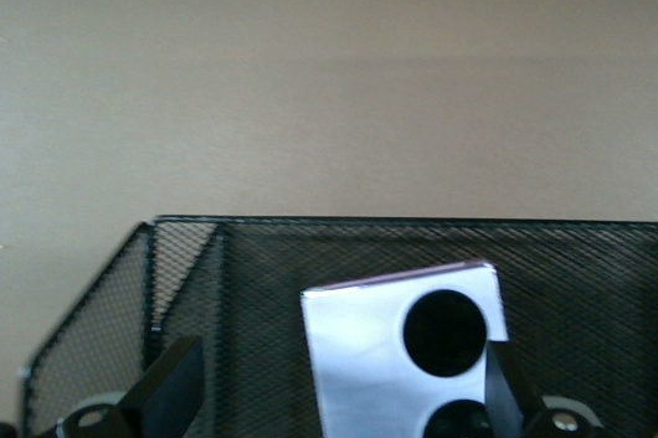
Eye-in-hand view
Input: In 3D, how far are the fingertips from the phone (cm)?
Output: 2.2
